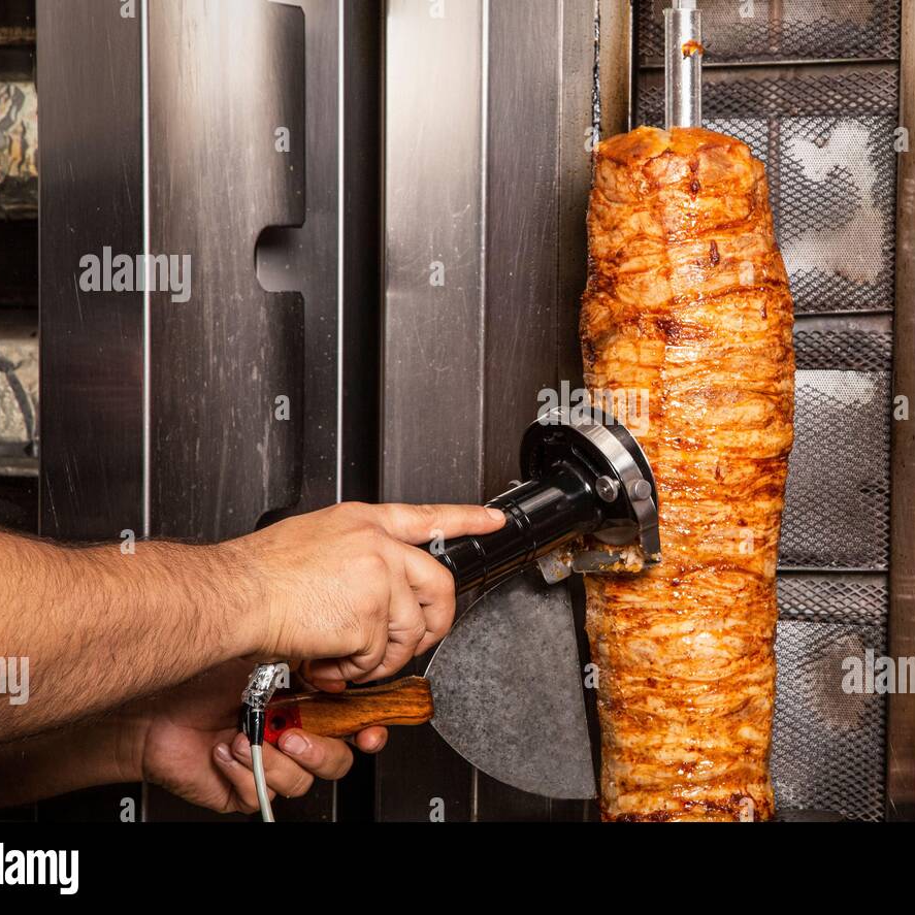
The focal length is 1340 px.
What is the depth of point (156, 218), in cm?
108.4
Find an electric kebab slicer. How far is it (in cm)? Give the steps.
Location: (512, 619)
Endpoints: (270, 816), (641, 450)
Span in the image = √((641 − 270)² + (816 − 450)²) = 521 px
True span ≈ 36.4 cm
Distance = focal length × true span ÷ span in the image = 1340 × 36.4 ÷ 521 = 93.6 cm
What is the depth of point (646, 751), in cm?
93.0
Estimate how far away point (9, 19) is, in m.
1.247
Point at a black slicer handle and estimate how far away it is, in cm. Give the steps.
Location: (524, 529)
Endpoints: (451, 572), (591, 487)
Span in the image = √((591 − 451)² + (572 − 487)²) = 164 px
True span ≈ 10.9 cm
Distance = focal length × true span ÷ span in the image = 1340 × 10.9 ÷ 164 = 89.1 cm
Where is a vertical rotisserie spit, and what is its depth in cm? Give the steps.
Location: (705, 465)
Endpoints: (688, 128), (694, 815)
Span in the image = √((694 − 688)² + (815 − 128)²) = 687 px
True span ≈ 47.4 cm
Distance = focal length × true span ÷ span in the image = 1340 × 47.4 ÷ 687 = 92.5 cm
